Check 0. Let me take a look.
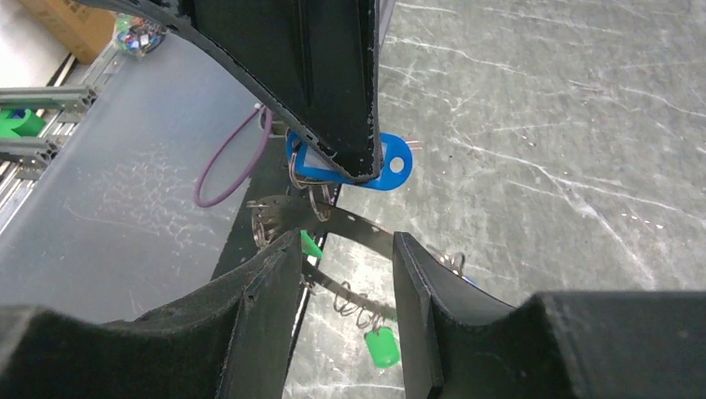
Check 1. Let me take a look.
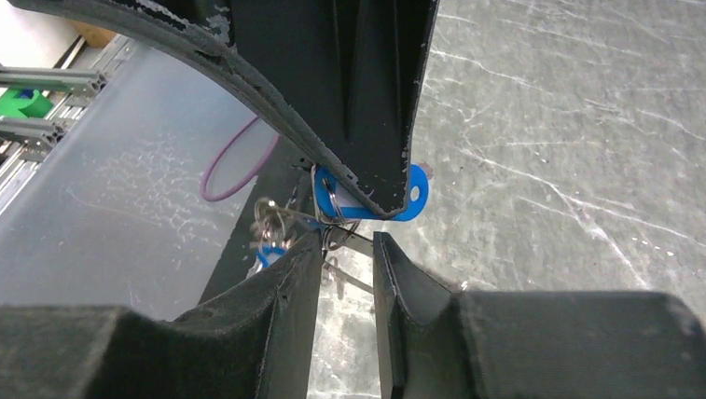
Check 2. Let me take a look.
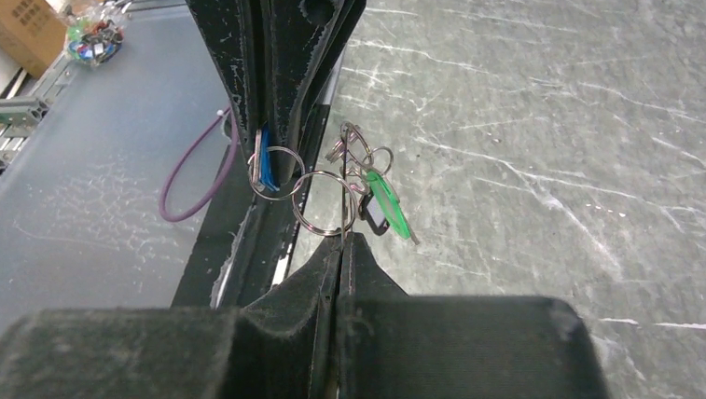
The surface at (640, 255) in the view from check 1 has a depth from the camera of 36.5 cm.
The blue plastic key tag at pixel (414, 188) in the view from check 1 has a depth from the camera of 15.3 cm.
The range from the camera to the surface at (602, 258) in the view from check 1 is 37.2 cm.
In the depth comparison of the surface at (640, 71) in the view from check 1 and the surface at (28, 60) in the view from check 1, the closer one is the surface at (640, 71) in the view from check 1.
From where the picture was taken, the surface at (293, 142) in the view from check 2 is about 13.9 cm away.
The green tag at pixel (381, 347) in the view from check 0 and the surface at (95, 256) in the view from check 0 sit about 39.3 cm from each other.
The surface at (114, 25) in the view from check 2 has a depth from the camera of 73.1 cm.
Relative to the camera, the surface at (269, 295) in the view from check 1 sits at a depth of 8.6 cm.
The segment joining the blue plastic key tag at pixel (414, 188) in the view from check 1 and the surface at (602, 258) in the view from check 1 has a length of 30.9 cm.
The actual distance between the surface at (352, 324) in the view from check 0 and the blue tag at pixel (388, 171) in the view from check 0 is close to 27.3 cm.
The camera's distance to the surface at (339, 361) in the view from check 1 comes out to 37.8 cm.
